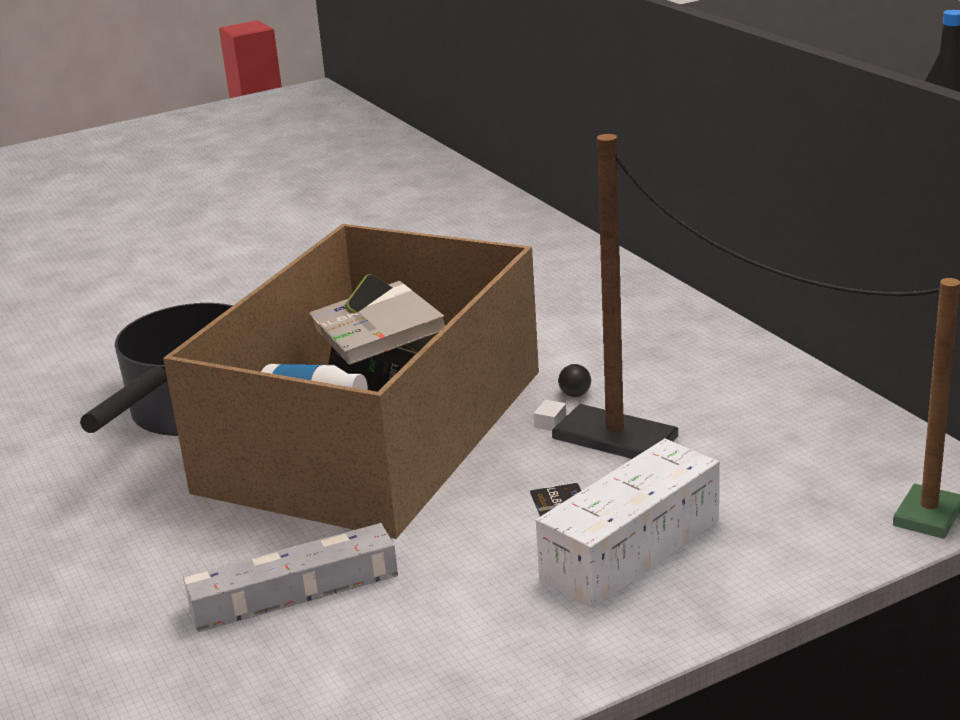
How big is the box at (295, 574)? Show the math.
Actual span ≈ 20.5 cm
Opposite edges: (188, 604), (394, 548)
Span in the image = √((394 − 188)² + (604 − 548)²) = 213 px
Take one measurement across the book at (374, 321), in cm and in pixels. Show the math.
Actual span ≈ 12.2 cm
Opposite edges: (326, 339), (427, 303)
Span in the image = √((427 − 326)² + (339 − 303)²) = 107 px
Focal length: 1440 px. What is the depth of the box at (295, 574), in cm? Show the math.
Depth = focal length × actual span / span in the image = 1440 × 20.5 / 213 = 138.6 cm
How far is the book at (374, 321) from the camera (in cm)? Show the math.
Depth = focal length × actual span / span in the image = 1440 × 12.2 / 107 = 164.2 cm
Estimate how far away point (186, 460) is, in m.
1.57
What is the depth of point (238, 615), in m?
1.38
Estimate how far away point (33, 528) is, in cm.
154.9
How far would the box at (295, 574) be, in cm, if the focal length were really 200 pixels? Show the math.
Depth = focal length × actual span / span in the image = 200 × 20.5 / 213 = 19.2 cm
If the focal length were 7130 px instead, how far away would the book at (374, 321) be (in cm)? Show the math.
Depth = focal length × actual span / span in the image = 7130 × 12.2 / 107 = 813.0 cm
